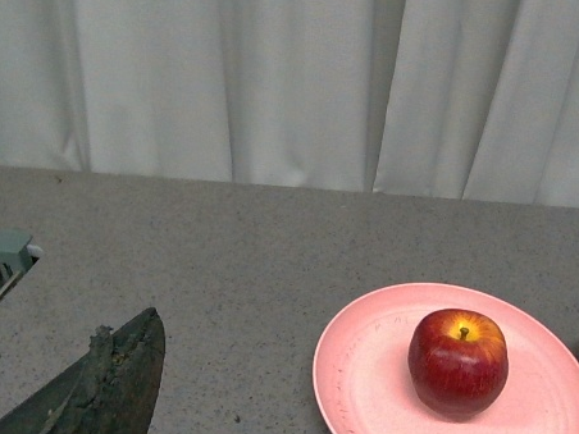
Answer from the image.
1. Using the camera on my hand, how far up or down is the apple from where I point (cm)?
Down by 19.9 cm
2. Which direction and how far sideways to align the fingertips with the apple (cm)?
Right by 8.9 cm
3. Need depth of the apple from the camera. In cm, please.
37.8 cm
